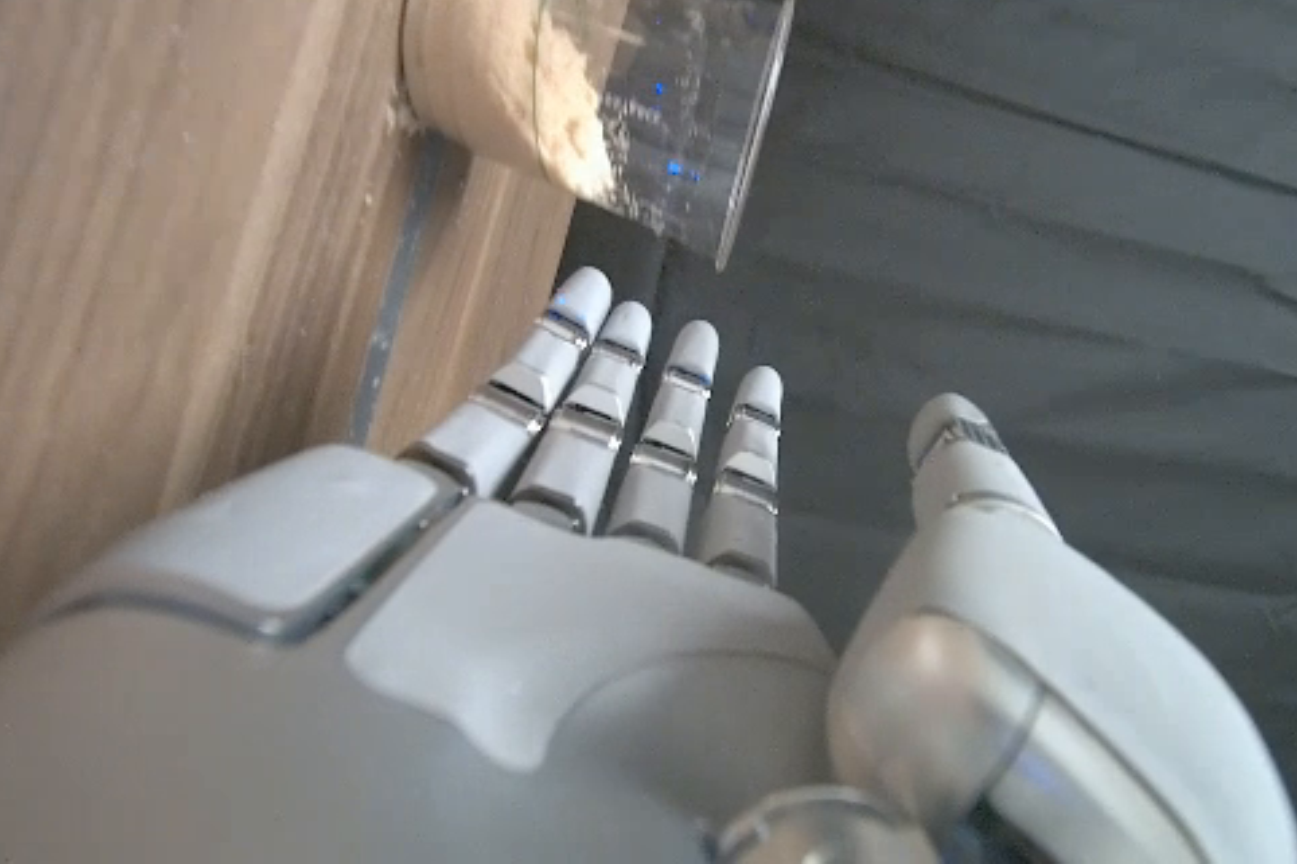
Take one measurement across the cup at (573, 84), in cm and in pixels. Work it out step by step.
Physical size ≈ 12.4 cm
Endpoints: (401, 39), (760, 134)
Size in the image = √((760 − 401)² + (134 − 39)²) = 371 px
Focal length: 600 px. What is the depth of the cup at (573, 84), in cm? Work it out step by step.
Depth = focal length × physical size / size in the image = 600 × 12.4 / 371 = 20.1 cm
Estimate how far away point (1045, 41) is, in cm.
55.8
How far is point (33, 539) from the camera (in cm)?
11.9
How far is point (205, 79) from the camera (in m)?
0.132
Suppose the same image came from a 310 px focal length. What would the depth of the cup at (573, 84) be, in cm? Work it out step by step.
Depth = focal length × physical size / size in the image = 310 × 12.4 / 371 = 10.4 cm
